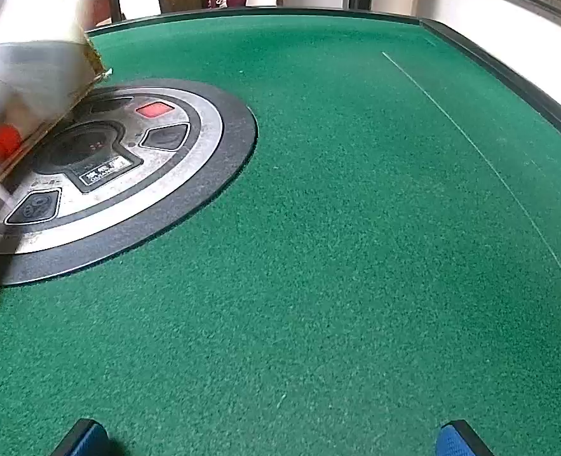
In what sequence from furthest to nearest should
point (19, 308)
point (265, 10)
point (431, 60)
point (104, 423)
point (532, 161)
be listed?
point (265, 10)
point (431, 60)
point (532, 161)
point (19, 308)
point (104, 423)

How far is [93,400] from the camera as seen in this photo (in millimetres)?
113

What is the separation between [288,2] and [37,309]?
211.8 cm

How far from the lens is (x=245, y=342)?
13.2cm

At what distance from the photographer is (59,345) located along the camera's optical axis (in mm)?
129

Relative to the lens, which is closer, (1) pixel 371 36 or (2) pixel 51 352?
(2) pixel 51 352

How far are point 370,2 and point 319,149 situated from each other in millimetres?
1748

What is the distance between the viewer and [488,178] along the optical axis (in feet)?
0.715

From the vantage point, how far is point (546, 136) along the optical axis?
281 millimetres

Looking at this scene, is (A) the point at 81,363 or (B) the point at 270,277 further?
(B) the point at 270,277

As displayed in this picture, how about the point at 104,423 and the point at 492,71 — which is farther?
the point at 492,71

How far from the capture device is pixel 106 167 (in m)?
0.214

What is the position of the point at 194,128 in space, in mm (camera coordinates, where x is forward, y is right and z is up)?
(244, -54, 65)

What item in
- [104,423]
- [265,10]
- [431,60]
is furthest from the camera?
[265,10]

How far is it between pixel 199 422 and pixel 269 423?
0.022 meters

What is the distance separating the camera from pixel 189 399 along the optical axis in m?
0.115

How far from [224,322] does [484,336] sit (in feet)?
0.329

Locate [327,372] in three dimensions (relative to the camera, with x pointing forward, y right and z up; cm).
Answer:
(12.4, 1.6, -4.7)

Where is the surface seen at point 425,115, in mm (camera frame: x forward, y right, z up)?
(276, 108, 89)

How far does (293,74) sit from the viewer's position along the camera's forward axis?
32.4 cm

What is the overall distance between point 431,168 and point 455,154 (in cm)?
3.1

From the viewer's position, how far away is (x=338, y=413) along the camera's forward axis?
0.370ft

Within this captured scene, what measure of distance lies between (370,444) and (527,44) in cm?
152.7
